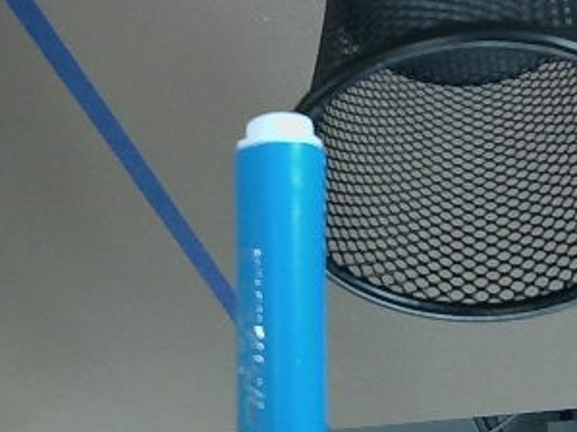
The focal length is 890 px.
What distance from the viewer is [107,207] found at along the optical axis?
0.373 metres

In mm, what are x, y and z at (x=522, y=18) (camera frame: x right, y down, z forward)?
(48, -41, 191)

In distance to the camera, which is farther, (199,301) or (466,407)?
(466,407)

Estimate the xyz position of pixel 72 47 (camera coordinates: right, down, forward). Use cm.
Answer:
(-7.7, -6.0, 31.2)

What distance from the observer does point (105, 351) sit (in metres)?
0.454

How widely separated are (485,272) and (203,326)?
0.668 feet

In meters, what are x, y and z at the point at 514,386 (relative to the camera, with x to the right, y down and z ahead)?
(0.105, 0.080, 0.427)

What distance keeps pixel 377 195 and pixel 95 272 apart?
0.608 feet

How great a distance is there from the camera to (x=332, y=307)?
0.402m

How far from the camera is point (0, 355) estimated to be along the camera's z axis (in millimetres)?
471

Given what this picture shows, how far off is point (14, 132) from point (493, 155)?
184 millimetres

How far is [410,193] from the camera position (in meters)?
0.270

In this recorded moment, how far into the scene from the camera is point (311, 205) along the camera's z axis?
136 mm

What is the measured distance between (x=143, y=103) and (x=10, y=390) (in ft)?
0.801

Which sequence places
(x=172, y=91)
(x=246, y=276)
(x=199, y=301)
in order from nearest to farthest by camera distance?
(x=246, y=276) → (x=172, y=91) → (x=199, y=301)

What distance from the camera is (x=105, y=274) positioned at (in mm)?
407

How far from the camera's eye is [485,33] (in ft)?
0.593

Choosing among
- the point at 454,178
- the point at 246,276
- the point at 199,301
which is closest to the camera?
the point at 246,276

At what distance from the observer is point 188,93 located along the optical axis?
0.322 m

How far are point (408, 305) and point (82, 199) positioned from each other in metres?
0.174

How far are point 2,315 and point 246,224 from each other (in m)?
0.339

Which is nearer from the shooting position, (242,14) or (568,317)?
(242,14)

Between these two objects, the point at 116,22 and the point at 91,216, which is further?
the point at 91,216
